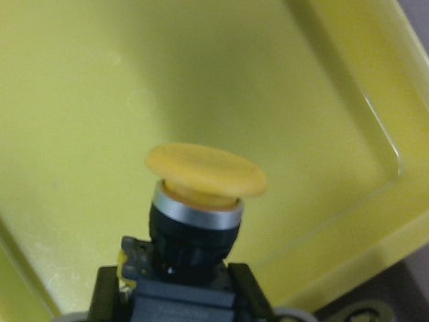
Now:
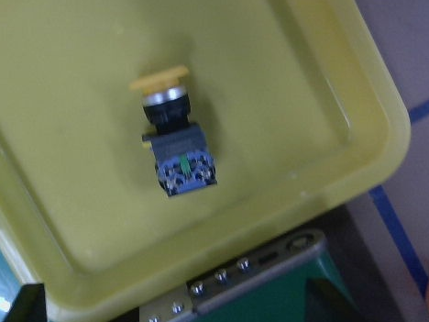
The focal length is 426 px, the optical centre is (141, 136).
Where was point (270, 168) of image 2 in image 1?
[307, 215]
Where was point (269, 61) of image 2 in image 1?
[297, 89]
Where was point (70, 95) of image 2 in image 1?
[61, 144]
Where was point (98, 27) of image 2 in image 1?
[91, 59]
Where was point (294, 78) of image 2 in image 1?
[329, 106]
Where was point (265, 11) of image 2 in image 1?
[289, 29]
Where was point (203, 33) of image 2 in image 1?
[216, 59]
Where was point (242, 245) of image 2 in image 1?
hidden
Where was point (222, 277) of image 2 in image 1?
out of view
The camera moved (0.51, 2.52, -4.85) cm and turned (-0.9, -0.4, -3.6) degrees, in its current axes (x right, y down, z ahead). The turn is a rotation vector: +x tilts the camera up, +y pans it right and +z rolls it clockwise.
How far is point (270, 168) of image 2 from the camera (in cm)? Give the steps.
Match in image 1: (307, 215)
Lens distortion: small
Corrected for the turn = (307, 215) rotated by (0.9, 0.4, 3.6) degrees = (305, 219)
Disparity in y = 219 - 168 = 51 px
Pixels from centre = 219 - 136 = 83 px
Depth = (focal length · move down - pixels from centre · move ahead) / disparity = (426 · 2.52 - 83 · (-4.85)) / 51 = (1073.52 - (-402.55)) / 51 = 1476.07 / 51 = 28.9 cm
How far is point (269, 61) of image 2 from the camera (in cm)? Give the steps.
Match in image 1: (297, 89)
Lens distortion: small
Corrected for the turn = (297, 89) rotated by (0.9, 0.4, 3.6) degrees = (304, 92)
Disparity in x = 304 - 269 = 35 px
Pixels from centre = 304 - 141 = 163 px
Depth = (focal length · move right - pixels from centre · move ahead) / disparity = (426 · 0.51 - 163 · (-4.85)) / 35 = (217.26 - (-790.55)) / 35 = 1007.81 / 35 = 28.8 cm
